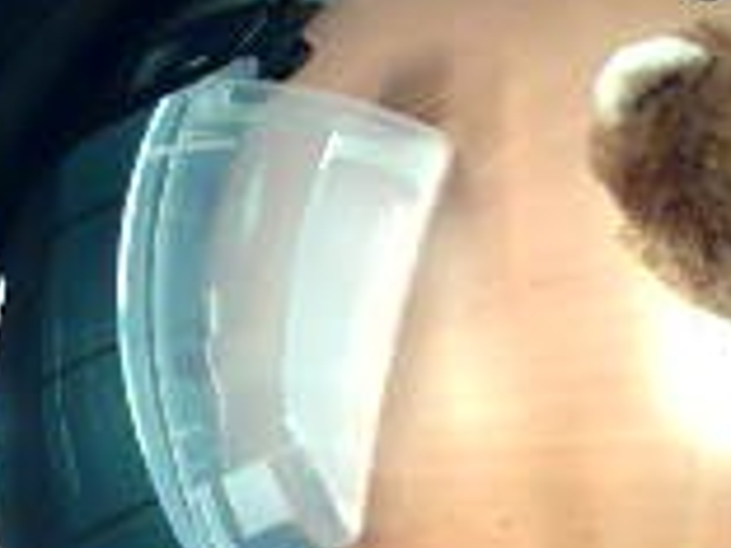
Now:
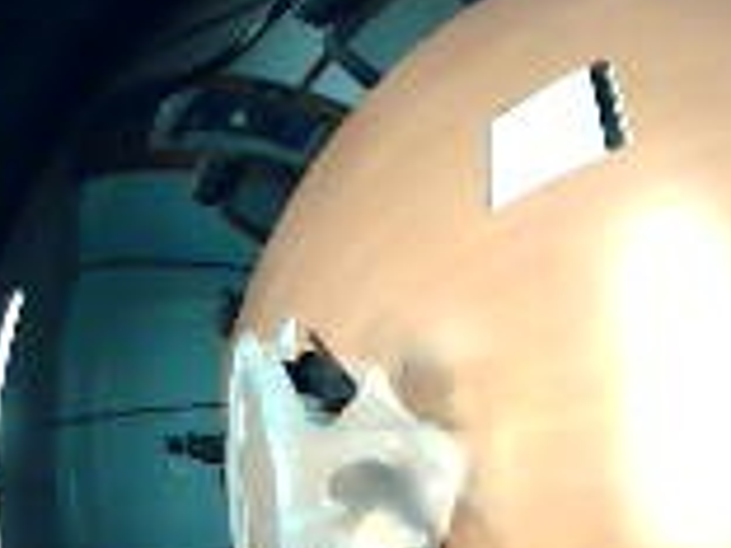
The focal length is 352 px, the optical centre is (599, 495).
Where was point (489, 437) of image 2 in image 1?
[496, 100]
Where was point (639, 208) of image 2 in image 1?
out of view
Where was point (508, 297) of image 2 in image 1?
out of view
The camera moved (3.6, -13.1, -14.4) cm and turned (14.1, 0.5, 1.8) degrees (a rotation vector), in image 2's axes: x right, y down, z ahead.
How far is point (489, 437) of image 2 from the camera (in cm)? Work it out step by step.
Match in image 1: (496, 100)
Lens distortion: too large to triangulate
Depth ≈ 31.4 cm
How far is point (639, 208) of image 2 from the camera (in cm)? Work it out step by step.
Match in image 1: out of view, so can't triangulate
Depth ≈ 21.7 cm
